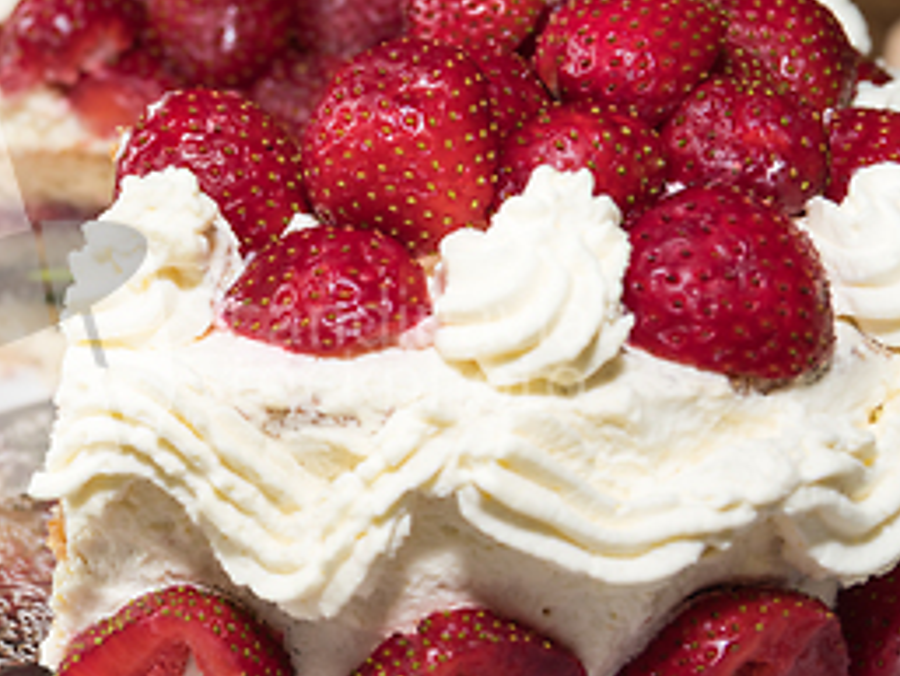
What's the camera depth reading for the spot at column 148, row 499? Report lengths in cm.

30.3 cm.

What's the camera depth reading for the whipped cream swirl located at column 537, row 285? Report lengths in cm.

29.1 cm.

What's the camera depth reading for the spot at column 183, row 232? Report lengths in cm.

30.8 cm.

What's the camera depth reading for the spot at column 593, row 667? Report lengths in cm.

30.5 cm.

What's the camera depth reading for the spot at column 586, row 359? Report lengths in cm.

28.8 cm.

Tell me how far it is between the spot at column 586, row 359 and the whipped cream swirl located at column 537, row 285. Report lengths in cm.

1.3 cm.

